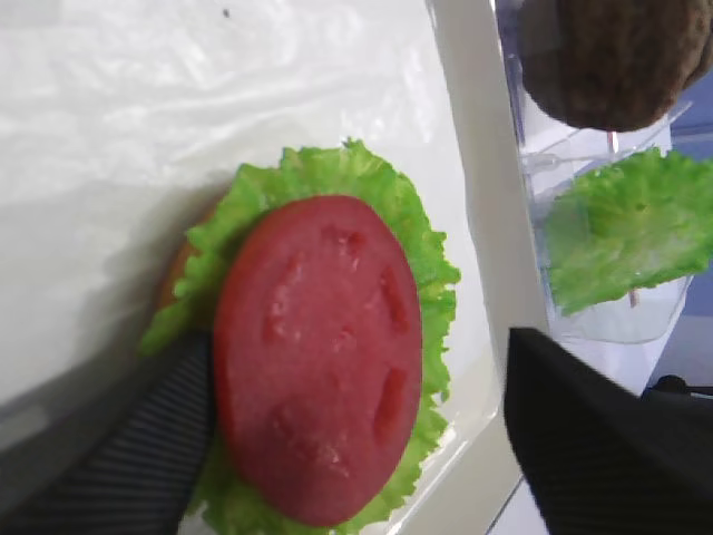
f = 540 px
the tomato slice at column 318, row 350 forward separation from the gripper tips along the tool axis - 18 mm.
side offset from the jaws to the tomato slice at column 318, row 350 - 11 mm to the left.
